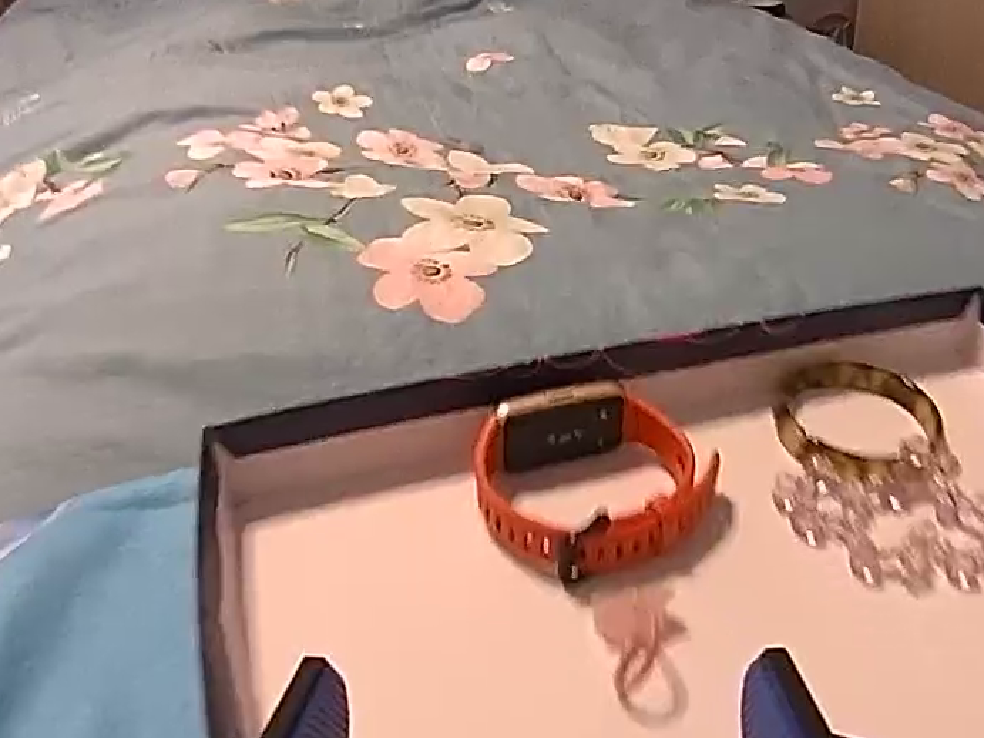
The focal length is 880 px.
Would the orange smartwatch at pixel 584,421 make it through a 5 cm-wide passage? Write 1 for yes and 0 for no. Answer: 0
